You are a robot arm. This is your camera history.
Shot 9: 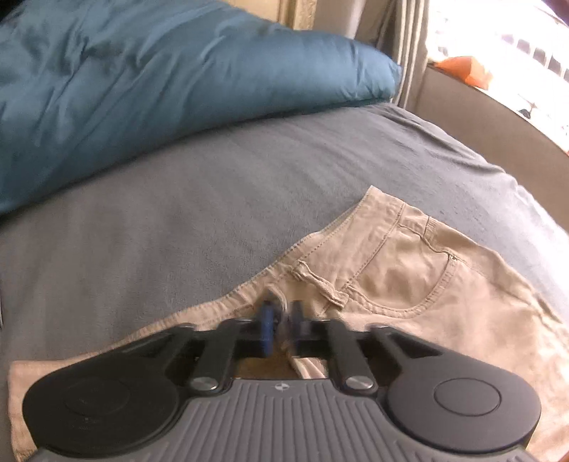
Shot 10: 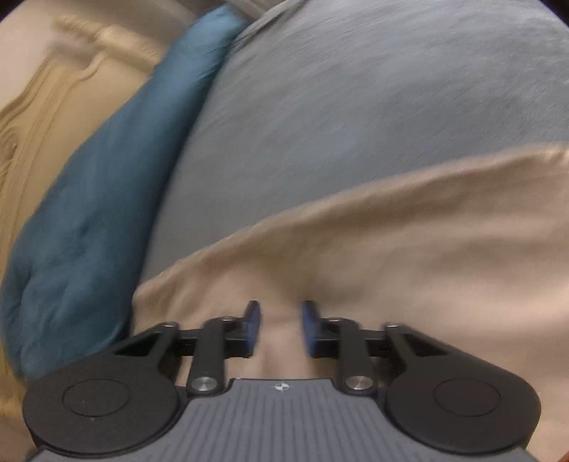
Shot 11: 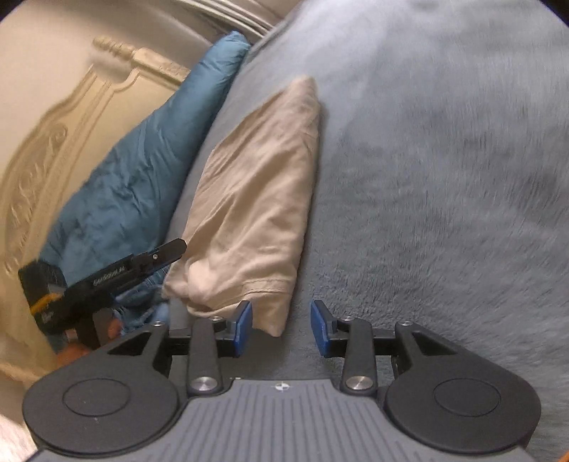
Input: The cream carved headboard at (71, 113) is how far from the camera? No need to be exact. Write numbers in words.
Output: eighty-five centimetres
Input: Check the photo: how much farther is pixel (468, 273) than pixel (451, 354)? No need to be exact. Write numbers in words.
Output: five centimetres
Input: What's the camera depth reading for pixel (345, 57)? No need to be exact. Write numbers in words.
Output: twenty-seven centimetres
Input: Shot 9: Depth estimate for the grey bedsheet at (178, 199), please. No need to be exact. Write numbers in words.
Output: twenty-three centimetres
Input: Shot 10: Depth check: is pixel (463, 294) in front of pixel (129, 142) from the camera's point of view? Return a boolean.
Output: true
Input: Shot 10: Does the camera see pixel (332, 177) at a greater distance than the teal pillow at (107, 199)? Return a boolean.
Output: false
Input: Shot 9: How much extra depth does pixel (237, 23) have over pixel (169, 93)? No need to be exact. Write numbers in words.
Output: nine centimetres
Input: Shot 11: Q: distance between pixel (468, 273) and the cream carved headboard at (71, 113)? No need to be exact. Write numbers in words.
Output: one hundred forty-seven centimetres
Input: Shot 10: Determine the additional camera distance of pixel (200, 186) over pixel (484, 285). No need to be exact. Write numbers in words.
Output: thirty-one centimetres
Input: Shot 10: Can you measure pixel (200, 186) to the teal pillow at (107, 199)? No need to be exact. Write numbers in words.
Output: twenty-four centimetres
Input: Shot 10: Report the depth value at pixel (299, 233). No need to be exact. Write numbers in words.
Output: seventeen centimetres
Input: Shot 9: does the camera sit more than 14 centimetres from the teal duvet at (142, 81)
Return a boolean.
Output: true
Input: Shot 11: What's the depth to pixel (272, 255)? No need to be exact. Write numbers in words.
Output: nineteen centimetres
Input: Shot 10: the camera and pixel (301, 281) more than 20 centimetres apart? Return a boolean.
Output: false
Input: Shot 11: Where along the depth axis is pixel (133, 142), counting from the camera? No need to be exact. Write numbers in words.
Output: seventy-seven centimetres
